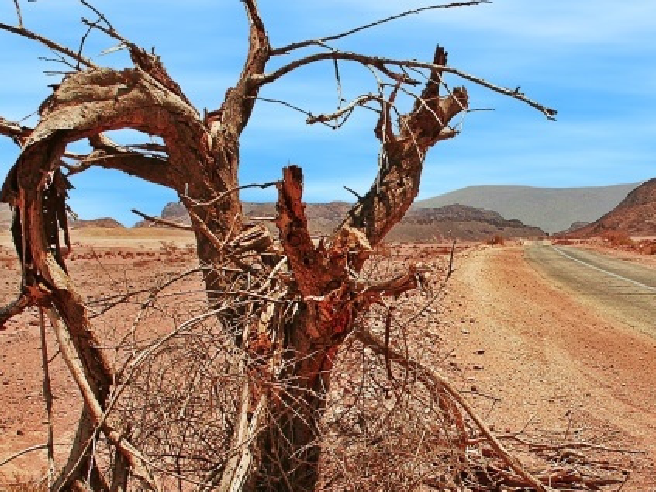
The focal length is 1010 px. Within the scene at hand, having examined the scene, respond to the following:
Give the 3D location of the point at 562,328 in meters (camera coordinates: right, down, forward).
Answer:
(3.22, 1.12, 13.66)

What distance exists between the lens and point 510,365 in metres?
10.4

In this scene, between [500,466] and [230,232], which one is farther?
[500,466]

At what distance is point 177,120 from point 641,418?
4.56m

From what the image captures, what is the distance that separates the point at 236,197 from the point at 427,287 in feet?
3.98

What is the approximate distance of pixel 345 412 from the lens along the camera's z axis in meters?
5.55

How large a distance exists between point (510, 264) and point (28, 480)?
2308 centimetres

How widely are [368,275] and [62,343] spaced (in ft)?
4.86

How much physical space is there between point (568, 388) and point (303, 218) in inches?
213

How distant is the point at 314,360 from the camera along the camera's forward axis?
5.07 m

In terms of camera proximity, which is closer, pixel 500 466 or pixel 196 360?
pixel 196 360

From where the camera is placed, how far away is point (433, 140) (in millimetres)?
5453

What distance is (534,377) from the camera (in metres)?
9.61

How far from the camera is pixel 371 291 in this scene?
4.75 meters

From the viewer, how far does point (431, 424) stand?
534cm

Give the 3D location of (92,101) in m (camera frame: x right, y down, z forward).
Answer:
(-1.09, -0.67, 5.06)

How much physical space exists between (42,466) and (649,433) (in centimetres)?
520

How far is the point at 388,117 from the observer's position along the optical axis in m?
5.33

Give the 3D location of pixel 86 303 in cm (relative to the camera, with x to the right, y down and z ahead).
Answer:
(-119, 30, 524)

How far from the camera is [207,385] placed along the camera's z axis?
5203mm
